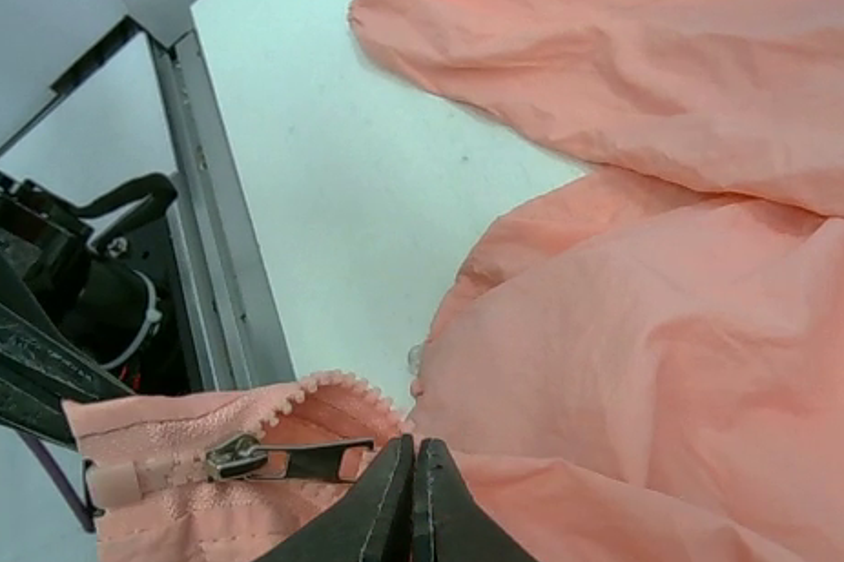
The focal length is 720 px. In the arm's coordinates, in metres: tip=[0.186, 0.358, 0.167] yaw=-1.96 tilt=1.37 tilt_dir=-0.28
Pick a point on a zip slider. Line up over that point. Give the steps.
Zip slider: pixel (241, 458)
Going straight down, the gripper lands at: (577, 559)
Gap right in the picture ~ -0.021 m
Gap up in the picture ~ -0.006 m (as if seen from straight overhead; perspective puts the point's pixel above the landing spot)
Picture right, in the arm's axes = (cos(yaw), sin(yaw)) = (cos(-1.96), sin(-1.96)) = (-0.379, -0.925)
Picture up, in the arm's axes = (-sin(yaw), cos(yaw)) = (0.925, -0.379)
Move = gap right * picture right + gap up * picture up = -0.021 * (-0.379, -0.925) + (-0.006) * (0.925, -0.379) = (0.002, 0.022) m
New position = tip + move = (0.186, 0.358) + (0.002, 0.022) = (0.188, 0.380) m
Distance to move = sqrt(0.002**2 + 0.022**2) = 0.022 m
Lined up before moving (within 0.02 m)? 0.022 >= 0.02, so no
